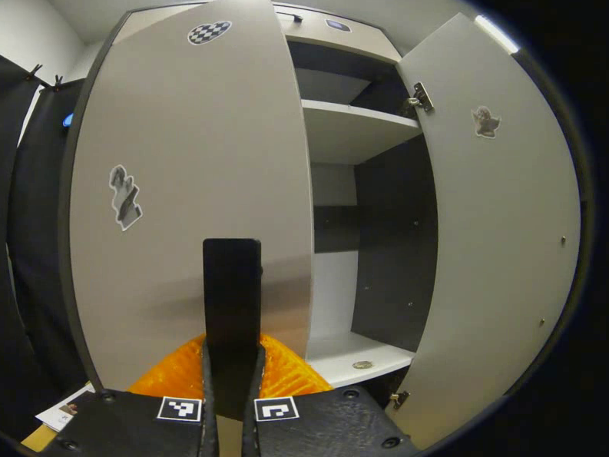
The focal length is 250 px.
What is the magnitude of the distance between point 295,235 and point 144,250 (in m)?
0.127

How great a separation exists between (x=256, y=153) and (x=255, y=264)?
126 millimetres

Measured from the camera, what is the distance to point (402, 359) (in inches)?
11.02

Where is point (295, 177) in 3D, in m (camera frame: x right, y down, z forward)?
(-0.007, -0.049, 0.208)

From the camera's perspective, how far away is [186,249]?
17.9cm

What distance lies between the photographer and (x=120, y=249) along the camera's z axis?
0.158m

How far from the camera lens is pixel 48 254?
391 millimetres

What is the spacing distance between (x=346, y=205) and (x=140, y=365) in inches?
18.44

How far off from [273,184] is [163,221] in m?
0.098

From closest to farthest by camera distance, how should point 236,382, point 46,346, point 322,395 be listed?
1. point 322,395
2. point 236,382
3. point 46,346

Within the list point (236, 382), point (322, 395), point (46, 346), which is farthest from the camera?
point (46, 346)

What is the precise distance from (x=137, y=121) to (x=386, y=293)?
44.4 cm

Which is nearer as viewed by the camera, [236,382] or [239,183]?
[236,382]

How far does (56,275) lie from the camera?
0.399 meters

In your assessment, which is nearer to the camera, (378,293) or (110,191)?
(110,191)

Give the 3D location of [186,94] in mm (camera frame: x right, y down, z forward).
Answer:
(-99, -142, 175)

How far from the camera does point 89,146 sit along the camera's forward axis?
0.471 ft

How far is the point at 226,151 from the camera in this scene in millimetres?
188

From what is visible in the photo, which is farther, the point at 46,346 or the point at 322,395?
the point at 46,346

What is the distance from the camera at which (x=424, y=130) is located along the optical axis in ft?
0.934

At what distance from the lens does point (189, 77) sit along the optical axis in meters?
0.176

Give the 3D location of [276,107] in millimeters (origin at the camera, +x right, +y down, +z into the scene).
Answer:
(-19, -127, 204)

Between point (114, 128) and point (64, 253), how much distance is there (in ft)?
0.459
